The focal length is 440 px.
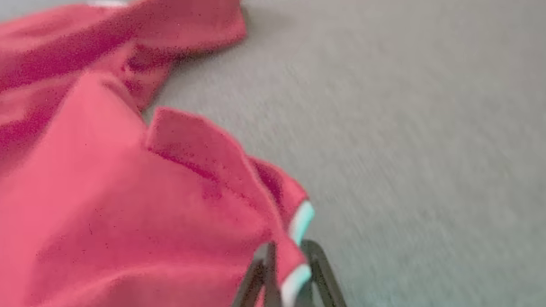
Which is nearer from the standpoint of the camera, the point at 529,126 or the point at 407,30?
the point at 529,126

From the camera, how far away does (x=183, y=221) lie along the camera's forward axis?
0.465 ft

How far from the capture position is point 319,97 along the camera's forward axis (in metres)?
0.23

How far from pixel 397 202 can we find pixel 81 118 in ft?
0.43

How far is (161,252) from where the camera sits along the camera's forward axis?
5.53 inches

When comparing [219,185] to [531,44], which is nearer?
[219,185]

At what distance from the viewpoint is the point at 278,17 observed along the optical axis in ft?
1.01

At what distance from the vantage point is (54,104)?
0.22 meters

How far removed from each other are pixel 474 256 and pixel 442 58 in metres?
0.13

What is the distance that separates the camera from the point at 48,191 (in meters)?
0.17

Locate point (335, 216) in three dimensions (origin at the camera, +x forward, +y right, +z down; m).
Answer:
(0.165, 0.024, 0.024)

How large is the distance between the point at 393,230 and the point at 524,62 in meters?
0.13

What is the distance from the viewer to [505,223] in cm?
15.0

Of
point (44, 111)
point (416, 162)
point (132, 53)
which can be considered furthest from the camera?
point (132, 53)

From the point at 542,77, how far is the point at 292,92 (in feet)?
0.39

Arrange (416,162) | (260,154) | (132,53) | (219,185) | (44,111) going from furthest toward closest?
(132,53) > (44,111) > (260,154) > (416,162) > (219,185)

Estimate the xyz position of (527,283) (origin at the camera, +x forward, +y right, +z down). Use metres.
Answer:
(0.132, 0.080, 0.040)

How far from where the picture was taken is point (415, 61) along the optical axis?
24.0 centimetres

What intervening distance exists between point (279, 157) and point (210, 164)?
0.05 m

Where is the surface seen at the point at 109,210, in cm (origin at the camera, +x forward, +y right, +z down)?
(14.5, -5.3, 1.9)

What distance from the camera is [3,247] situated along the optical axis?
162 millimetres

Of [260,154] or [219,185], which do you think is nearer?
[219,185]
